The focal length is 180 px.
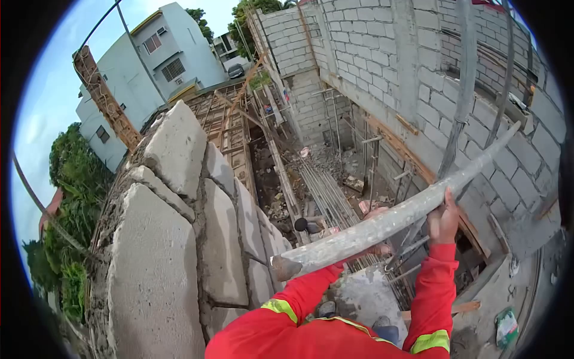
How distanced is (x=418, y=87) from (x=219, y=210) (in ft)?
7.34

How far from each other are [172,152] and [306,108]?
221.27 inches

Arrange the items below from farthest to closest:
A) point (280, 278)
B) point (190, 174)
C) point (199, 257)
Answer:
point (190, 174) → point (199, 257) → point (280, 278)

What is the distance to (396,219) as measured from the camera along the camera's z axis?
286 millimetres

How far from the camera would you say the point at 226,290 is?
1.242ft

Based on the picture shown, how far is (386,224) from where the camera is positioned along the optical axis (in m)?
0.28

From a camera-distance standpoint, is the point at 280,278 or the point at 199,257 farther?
the point at 199,257

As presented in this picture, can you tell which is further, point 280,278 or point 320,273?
point 320,273

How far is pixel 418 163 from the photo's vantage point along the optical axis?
2.14 m

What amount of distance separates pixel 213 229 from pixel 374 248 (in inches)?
16.00

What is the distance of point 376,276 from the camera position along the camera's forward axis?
112.4 cm

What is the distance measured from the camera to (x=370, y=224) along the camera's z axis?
0.29 m

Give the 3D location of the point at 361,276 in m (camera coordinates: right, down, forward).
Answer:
(0.504, 0.671, 1.145)

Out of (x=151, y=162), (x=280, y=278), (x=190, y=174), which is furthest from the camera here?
(x=190, y=174)

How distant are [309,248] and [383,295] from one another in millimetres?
1202

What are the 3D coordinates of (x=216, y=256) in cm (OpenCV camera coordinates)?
(-19.6, 18.7, 42.0)

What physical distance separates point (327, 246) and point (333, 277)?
14.2 cm

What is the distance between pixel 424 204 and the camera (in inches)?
11.67

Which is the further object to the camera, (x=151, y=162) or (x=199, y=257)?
(x=199, y=257)

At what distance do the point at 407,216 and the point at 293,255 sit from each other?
0.22 m

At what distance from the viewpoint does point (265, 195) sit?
256.19 inches

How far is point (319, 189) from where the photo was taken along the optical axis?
579.1 cm

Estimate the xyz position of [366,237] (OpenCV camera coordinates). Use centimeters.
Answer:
(12.3, 8.9, 28.0)
